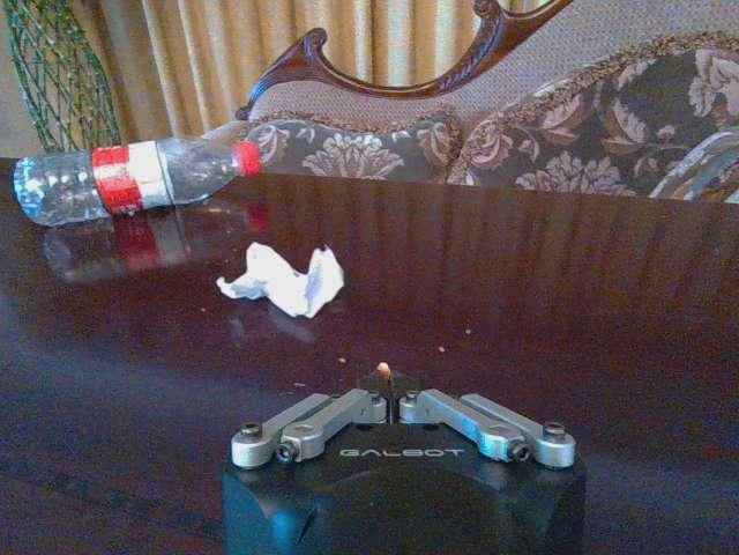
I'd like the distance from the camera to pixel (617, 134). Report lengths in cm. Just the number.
116.5
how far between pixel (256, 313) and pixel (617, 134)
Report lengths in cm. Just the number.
120.7
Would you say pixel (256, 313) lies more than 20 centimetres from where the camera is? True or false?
True
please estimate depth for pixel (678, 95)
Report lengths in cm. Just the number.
109.7
